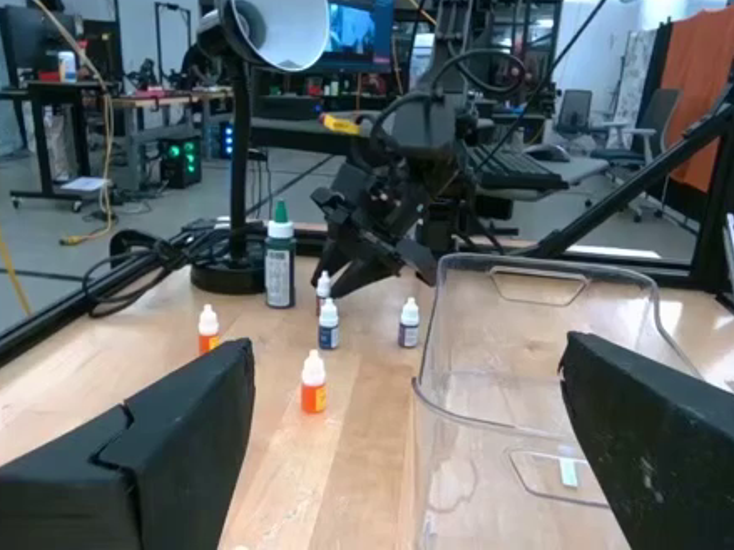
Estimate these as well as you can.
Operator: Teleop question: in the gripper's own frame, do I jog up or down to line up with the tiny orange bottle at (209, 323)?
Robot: In the tool frame, pointing straight at the tiny orange bottle at (209, 323) requires the gripper to move down.
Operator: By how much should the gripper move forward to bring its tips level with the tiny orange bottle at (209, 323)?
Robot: The approach-axis offset between the TCP and the tiny orange bottle at (209, 323) is 334 millimetres.
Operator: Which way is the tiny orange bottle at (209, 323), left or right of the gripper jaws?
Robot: With respect to the fingers, the tiny orange bottle at (209, 323) is located on the left.
